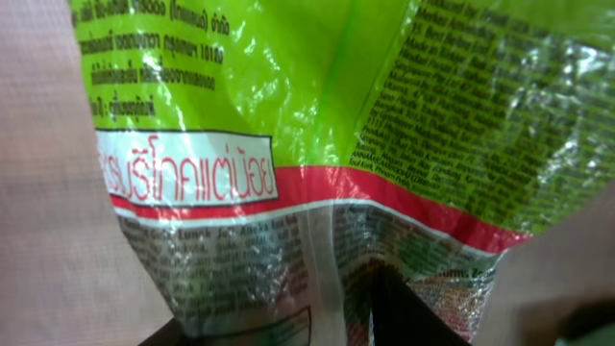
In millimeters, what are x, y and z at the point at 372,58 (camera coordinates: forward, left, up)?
(94, -19, 35)

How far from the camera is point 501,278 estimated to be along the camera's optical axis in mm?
127

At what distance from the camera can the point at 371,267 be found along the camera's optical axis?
0.301ft

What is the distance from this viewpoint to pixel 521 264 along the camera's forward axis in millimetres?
126

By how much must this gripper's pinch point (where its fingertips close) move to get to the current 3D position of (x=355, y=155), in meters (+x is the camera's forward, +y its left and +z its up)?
(0.005, -0.016, 0.040)

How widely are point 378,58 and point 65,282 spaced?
129mm

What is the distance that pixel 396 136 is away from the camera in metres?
0.100

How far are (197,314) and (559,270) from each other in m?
0.145

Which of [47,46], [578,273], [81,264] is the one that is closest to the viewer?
[47,46]

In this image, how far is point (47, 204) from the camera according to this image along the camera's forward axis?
9.8cm

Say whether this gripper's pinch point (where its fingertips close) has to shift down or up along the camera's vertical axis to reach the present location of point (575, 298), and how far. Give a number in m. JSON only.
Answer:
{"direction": "down", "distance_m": 0.021}

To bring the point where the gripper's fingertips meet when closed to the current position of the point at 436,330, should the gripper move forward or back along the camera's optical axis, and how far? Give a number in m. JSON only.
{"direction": "back", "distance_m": 0.036}

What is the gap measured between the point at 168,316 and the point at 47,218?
53 millimetres

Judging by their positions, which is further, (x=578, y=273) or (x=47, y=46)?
(x=578, y=273)

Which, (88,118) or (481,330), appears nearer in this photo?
(88,118)

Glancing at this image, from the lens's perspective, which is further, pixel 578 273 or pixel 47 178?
pixel 578 273

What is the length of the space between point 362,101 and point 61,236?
0.107m

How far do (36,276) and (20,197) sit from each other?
2.9 cm

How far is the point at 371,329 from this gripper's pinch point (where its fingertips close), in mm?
23

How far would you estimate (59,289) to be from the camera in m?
0.108

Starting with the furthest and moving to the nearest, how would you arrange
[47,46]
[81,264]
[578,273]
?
[578,273] → [81,264] → [47,46]

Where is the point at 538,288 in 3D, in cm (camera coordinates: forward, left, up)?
(13.1, -9.8, -4.9)

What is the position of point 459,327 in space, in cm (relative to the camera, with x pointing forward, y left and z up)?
(11.1, -5.4, -5.5)

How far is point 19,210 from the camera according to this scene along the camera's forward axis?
3.83 inches

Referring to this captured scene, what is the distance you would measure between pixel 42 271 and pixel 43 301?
1.3cm

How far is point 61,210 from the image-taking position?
99mm

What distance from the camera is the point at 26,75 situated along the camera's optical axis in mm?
85
